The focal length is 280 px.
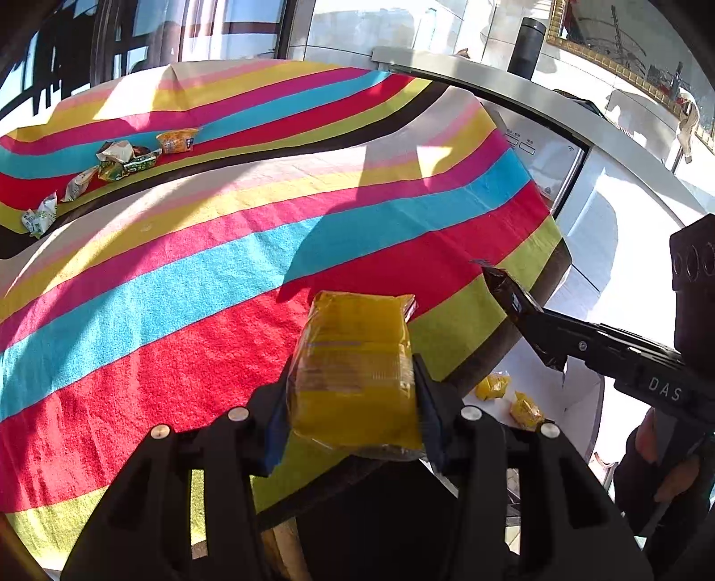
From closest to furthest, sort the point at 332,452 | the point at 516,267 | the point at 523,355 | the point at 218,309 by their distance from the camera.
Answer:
the point at 332,452 < the point at 218,309 < the point at 516,267 < the point at 523,355

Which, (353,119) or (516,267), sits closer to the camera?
(516,267)

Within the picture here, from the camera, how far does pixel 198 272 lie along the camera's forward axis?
0.564ft

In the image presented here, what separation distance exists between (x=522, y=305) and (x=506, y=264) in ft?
0.443

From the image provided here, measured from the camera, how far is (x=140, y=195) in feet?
0.771

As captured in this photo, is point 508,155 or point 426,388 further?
point 508,155

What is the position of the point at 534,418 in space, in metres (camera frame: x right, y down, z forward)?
(0.294, 0.205, 0.351)

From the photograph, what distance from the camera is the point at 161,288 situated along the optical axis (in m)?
0.156

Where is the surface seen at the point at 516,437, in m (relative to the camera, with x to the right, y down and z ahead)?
(0.052, 0.046, 0.069)

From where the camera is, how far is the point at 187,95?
13.45 inches

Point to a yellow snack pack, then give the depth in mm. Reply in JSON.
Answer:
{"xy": [353, 366], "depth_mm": 92}

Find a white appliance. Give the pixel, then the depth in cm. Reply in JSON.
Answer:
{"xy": [553, 157], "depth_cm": 35.0}

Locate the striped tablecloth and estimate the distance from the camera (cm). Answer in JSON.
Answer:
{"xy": [179, 277], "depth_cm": 16.5}

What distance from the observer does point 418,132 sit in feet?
1.431

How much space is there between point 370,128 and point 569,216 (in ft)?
1.426

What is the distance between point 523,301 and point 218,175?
33.8cm

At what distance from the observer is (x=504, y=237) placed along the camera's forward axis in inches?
12.01

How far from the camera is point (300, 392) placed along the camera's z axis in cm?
8.7

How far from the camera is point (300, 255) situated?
0.203 metres

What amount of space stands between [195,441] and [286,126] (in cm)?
51.9
